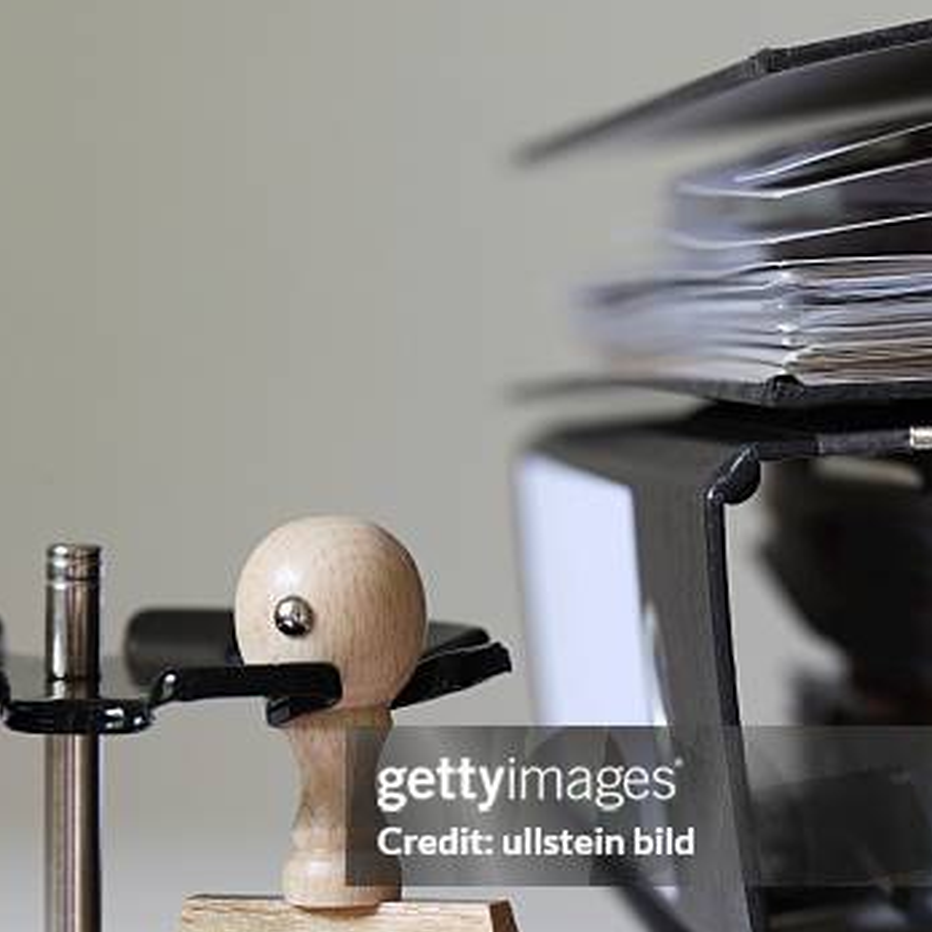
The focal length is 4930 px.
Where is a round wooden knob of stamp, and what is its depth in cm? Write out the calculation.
Pixel: (373, 662)
Edge pixels: (330, 518), (344, 906)
Apparent size = sqrt((344 - 330)**2 + (906 - 518)**2) = 388 px
Actual size ~ 6.2 cm
Distance = focal length * actual size / apparent size = 4930 * 6.2 / 388 = 78.8 cm
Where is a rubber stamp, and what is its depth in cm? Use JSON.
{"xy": [333, 855], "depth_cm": 79.0}
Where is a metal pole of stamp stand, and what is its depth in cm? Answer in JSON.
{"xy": [73, 893], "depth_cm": 82.2}
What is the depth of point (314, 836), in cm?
79.3
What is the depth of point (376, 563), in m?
0.790
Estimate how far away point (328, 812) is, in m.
0.793
